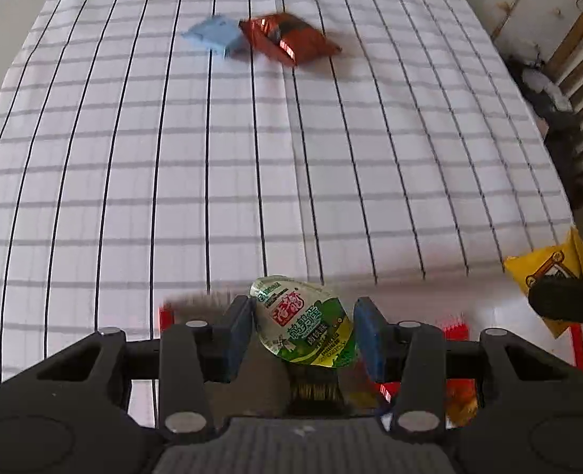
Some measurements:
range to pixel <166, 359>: 3.3 inches.
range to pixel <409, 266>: 13.8 inches.
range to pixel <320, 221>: 14.0 inches.
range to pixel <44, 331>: 11.0 inches.
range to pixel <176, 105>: 15.0 inches.
